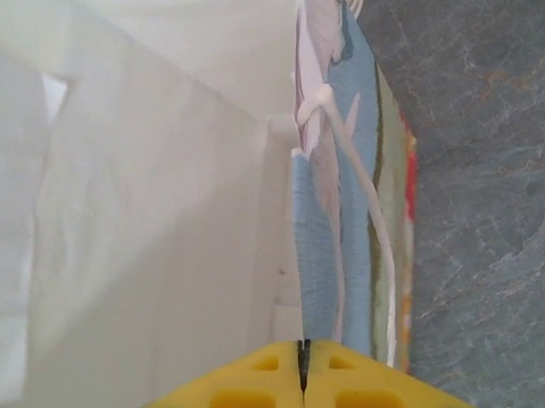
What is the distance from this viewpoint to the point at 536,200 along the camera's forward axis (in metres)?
0.34

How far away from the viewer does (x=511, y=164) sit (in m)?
0.35

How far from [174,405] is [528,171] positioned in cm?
36.4

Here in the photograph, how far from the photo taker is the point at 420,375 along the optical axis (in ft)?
1.12

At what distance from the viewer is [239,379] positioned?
0.245 ft

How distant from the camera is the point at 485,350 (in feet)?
1.09

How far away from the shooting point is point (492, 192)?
35.2 centimetres

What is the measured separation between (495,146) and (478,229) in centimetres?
7.2

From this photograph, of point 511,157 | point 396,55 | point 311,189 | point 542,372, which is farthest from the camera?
point 396,55

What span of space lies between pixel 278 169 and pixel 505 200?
18.8 centimetres

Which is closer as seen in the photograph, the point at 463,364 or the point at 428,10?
the point at 463,364

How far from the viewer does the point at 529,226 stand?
1.119 feet

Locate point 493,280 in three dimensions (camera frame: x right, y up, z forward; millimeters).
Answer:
(175, -61, 340)

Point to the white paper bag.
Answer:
[143,211]

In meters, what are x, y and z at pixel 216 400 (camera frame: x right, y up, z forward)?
(-0.009, -0.031, 0.071)

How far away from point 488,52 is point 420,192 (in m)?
0.14

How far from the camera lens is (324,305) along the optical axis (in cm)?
10.5

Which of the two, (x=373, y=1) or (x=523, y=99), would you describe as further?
(x=373, y=1)
